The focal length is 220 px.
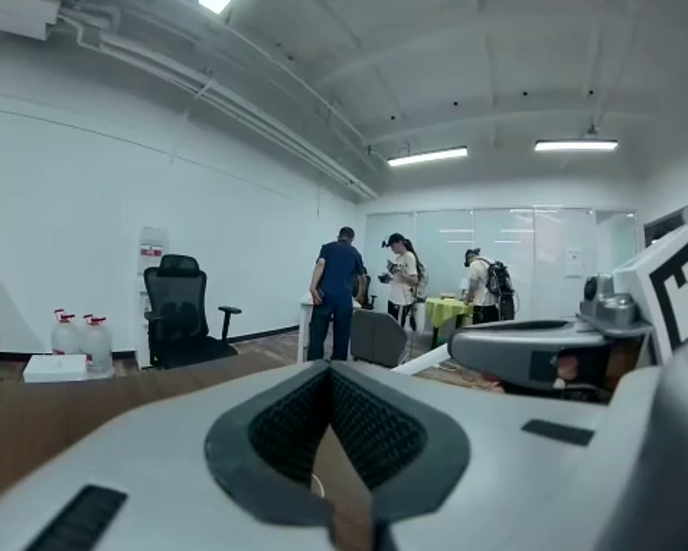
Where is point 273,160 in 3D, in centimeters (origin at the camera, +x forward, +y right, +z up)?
(303.5, -110.9, 180.4)

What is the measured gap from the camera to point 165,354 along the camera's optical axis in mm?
1236

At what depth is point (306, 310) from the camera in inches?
87.20

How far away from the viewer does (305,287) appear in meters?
3.872

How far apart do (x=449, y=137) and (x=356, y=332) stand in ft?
13.405

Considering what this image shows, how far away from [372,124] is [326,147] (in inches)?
40.27

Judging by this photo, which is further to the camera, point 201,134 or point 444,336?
point 444,336

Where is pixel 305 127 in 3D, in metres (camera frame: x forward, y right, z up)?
(3.205, -0.651, 2.545)

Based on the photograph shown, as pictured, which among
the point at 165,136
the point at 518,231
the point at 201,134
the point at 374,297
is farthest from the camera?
the point at 374,297

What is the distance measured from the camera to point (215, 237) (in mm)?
2431

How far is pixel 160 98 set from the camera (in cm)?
152.1

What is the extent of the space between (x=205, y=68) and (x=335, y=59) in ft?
5.668

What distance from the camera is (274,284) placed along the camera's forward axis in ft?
10.807

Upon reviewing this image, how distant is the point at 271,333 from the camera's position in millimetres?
3293

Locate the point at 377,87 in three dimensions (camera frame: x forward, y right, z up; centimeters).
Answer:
(263.7, 56.2, 288.1)

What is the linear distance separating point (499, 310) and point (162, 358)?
134.54 inches

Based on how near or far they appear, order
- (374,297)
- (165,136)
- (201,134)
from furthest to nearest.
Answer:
(374,297) → (201,134) → (165,136)

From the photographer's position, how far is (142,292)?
168.7 cm

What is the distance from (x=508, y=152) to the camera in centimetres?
330.3

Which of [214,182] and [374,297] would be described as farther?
[374,297]

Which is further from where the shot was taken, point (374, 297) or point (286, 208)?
point (374, 297)

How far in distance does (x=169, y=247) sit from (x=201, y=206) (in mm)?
618

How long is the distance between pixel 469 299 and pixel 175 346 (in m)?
3.414
